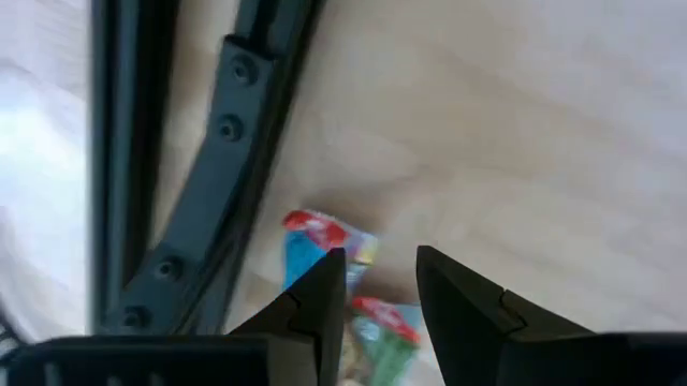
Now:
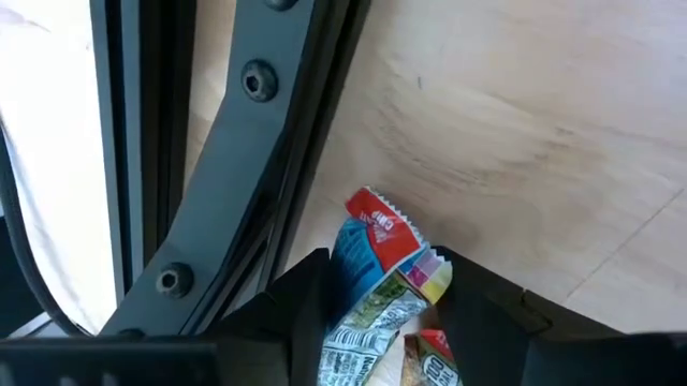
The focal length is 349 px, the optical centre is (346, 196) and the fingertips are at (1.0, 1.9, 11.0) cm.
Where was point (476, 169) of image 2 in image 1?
[378, 181]
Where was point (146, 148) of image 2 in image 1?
[135, 173]
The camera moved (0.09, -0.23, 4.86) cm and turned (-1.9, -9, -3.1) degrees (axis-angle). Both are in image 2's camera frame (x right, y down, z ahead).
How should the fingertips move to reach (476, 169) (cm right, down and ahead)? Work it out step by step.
In image 1: (378, 181)
Lens distortion: small
Corrected for the turn = (378, 181) rotated by (1.9, 9, 3.1) degrees = (436, 172)
Parallax in x = 436 - 476 = -40 px
Pixels from centre = 436 - 346 = 90 px
Depth = (focal length * move right - pixels from centre * move ahead) / parallax = (349 * 0.09 - 90 * 4.86) / (-40) = (31.41 - 437.4) / (-40) = -405.99 / (-40) = 10.1 cm
Right of the camera = (x - centre x) * depth / focal length = (476 - 346) * 10.1 / 349 = 3.8 cm
Down from the camera = (y - centre y) * depth / focal length = (169 - 196) * 10.1 / 349 = -0.8 cm
From the fingertips = (right, down, depth) - fingertips = (3.8, -0.8, 10.1) - (1.0, 1.9, 11.0) = (2.8, -2.7, -0.9) cm
Between the fingers? no
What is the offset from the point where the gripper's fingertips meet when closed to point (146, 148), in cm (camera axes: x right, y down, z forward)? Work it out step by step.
In image 1: (135, 173)
Lens distortion: small
Corrected for the turn = (135, 173) rotated by (1.9, 9, 3.1) degrees = (205, 154)
Parallax in x = 205 - 146 = 59 px
Pixels from centre = 205 - 346 = -141 px
Depth = (focal length * move right - pixels from centre * move ahead) / parallax = (349 * 0.09 - (-141) * 4.86) / 59 = (31.41 - (-685.26)) / 59 = 716.67 / 59 = 12.1 cm
Right of the camera = (x - centre x) * depth / focal length = (146 - 346) * 12.1 / 349 = -6.9 cm
Down from the camera = (y - centre y) * depth / focal length = (148 - 196) * 12.1 / 349 = -1.7 cm
From the fingertips = (right, down, depth) - fingertips = (-6.9, -1.7, 12.1) - (1.0, 1.9, 11.0) = (-7.9, -3.6, 1.1) cm
Between the fingers? no
